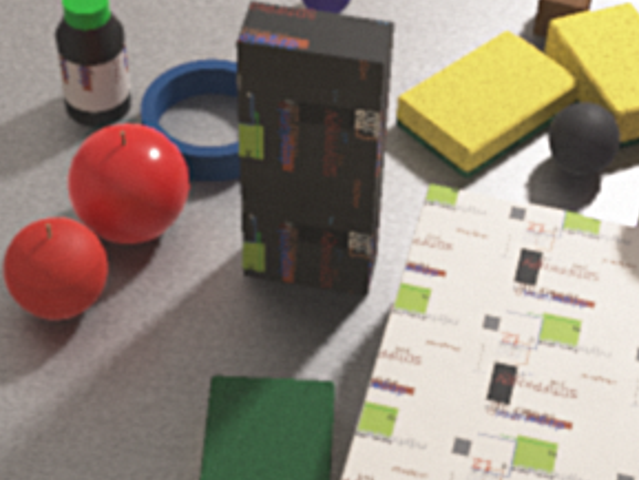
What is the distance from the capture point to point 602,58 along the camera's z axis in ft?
3.465

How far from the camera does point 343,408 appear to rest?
90.2 centimetres

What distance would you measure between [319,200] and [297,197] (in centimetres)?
1.3

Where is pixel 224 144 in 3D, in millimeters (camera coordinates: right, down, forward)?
(-65, -64, 1046)

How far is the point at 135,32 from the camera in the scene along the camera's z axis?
1121 millimetres

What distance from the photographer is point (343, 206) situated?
2.959 ft

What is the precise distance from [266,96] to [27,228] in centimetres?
17.8

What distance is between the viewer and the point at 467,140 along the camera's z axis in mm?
1016

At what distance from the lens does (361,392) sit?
2.986 feet

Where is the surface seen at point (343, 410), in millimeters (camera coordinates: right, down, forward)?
(14, 100, 901)

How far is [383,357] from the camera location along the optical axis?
826 mm

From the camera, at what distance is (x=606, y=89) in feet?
3.397
